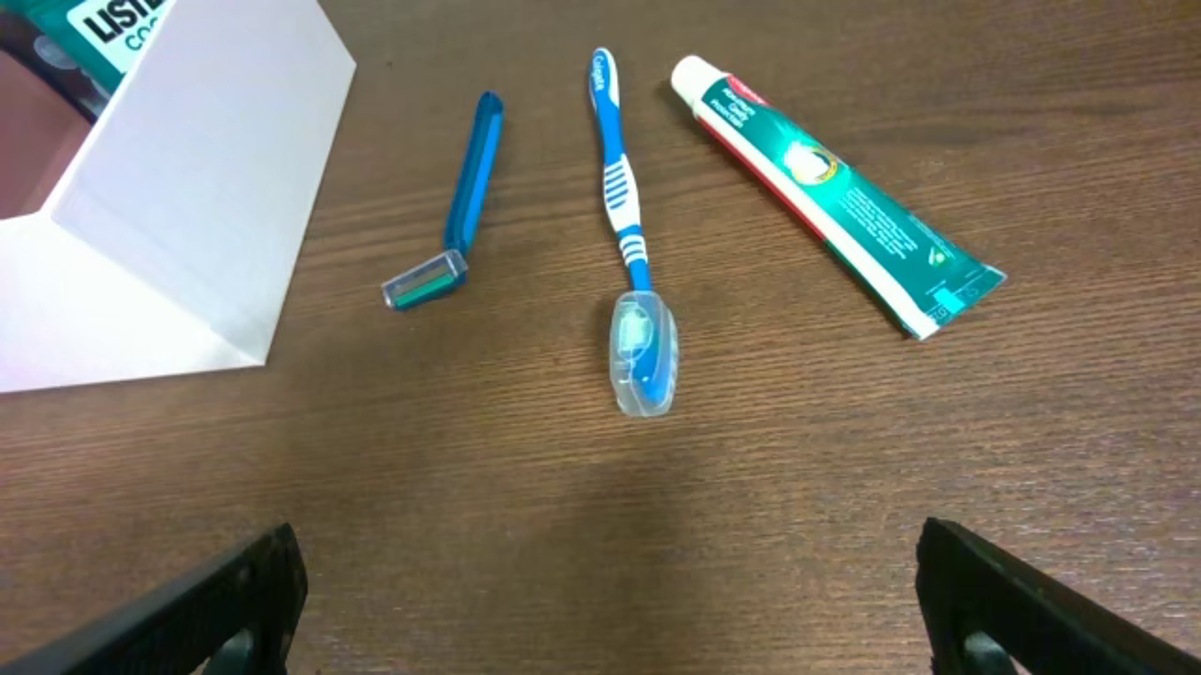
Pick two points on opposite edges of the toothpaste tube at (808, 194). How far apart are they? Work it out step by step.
True size ≈ 12.4 cm
Edge pixels: (691, 109), (964, 308)
Apparent size = √((964 − 691)² + (308 − 109)²) = 338 px
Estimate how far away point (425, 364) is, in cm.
22.7
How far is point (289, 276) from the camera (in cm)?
26.6
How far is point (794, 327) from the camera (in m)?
0.203
